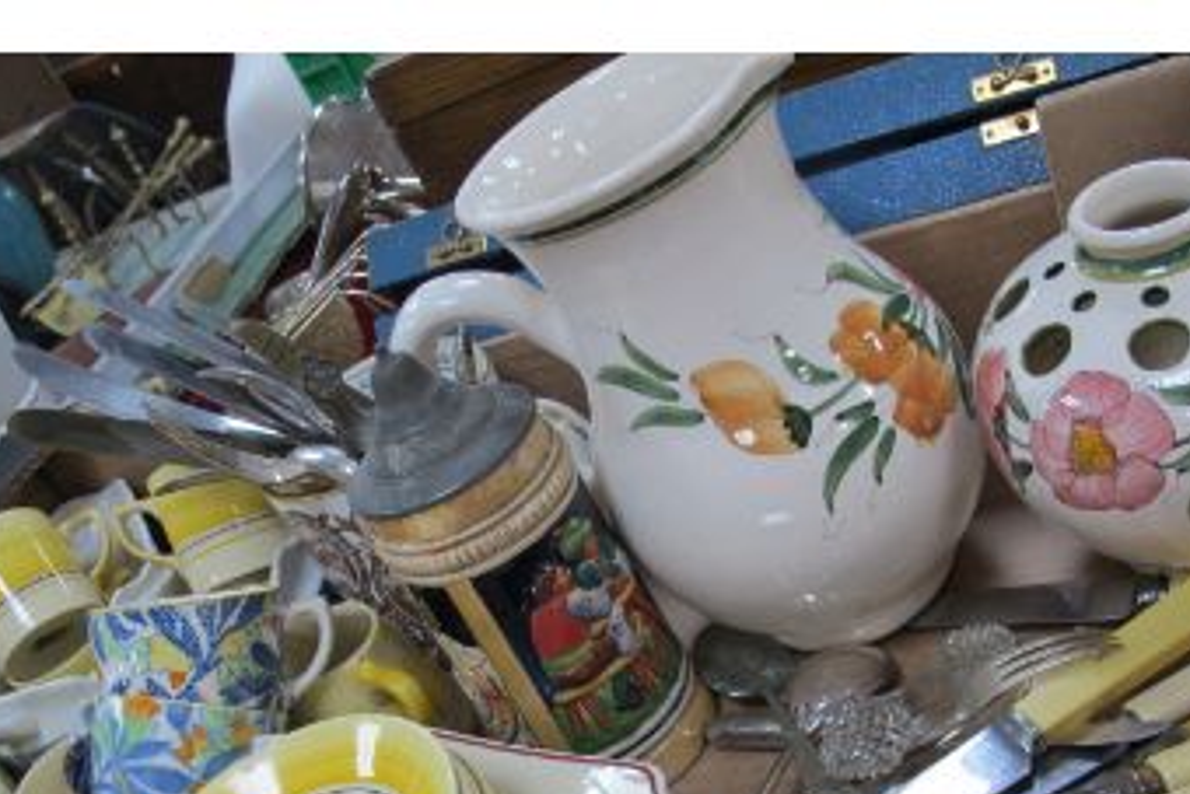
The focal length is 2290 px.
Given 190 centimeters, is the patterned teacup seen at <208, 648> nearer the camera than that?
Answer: Yep.
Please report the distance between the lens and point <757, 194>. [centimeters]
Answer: Approx. 72.6 centimeters.
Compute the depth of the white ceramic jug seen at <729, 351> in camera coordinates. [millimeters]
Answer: Approx. 742 millimeters.
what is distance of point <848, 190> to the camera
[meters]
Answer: Approx. 0.857 meters.
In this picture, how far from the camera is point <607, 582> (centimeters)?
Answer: Approx. 79.1 centimeters.
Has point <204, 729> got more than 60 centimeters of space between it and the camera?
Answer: Yep.
